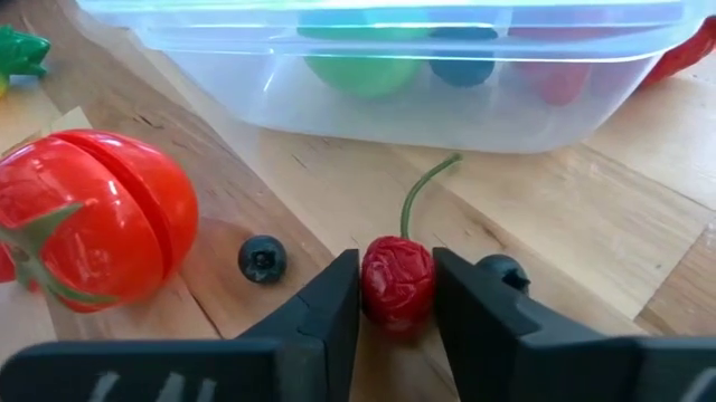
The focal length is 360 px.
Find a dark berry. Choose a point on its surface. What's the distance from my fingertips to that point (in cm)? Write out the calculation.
Where the fingertips would meet: pixel (399, 263), depth ~ 10.9 cm
Dark berry: pixel (262, 252), depth ~ 11.5 cm
Ahead = object depth - fingertip depth = 11.5 - 10.9 = 0.6 cm
Right of the fingertips ~ -4.3 cm
Down from the fingertips ~ -0.2 cm
Distance = sqrt(ahead**2 + right**2 + down**2) = sqrt(0.6**2 + (-4.3)**2 + (-0.2)**2) = 4.3 cm
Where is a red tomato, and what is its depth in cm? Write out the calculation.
Position in the image: (115, 249)
Edge pixels: (46, 137), (158, 285)
Size in the image = sqrt((158 - 46)**2 + (285 - 137)**2) = 186 px
Actual size ~ 5.1 cm
Depth = focal length * actual size / size in the image = 360 * 5.1 / 186 = 9.9 cm
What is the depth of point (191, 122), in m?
0.170
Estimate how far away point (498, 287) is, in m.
0.078
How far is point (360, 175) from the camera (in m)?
0.134
